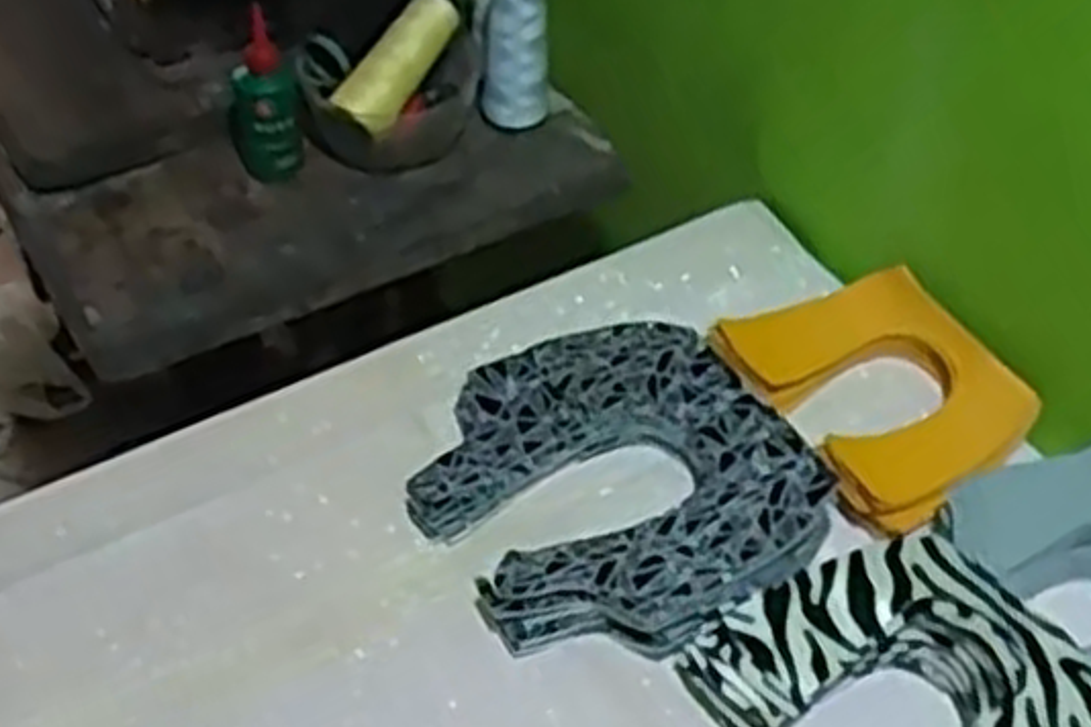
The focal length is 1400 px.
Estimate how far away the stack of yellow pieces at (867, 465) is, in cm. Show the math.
Edge pixels: (725, 318), (901, 535)
Real size ≈ 15.3 cm
Size in pixels = √((901 - 725)² + (535 - 318)²) = 279 px
Distance = focal length · real size / size in pixels = 1400 · 15.3 / 279 = 76.8 cm
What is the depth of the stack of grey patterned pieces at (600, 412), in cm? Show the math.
Edge pixels: (490, 627), (777, 411)
Real size ≈ 19.0 cm
Size in pixels = √((777 - 490)² + (627 - 411)²) = 359 px
Distance = focal length · real size / size in pixels = 1400 · 19.0 / 359 = 74.1 cm
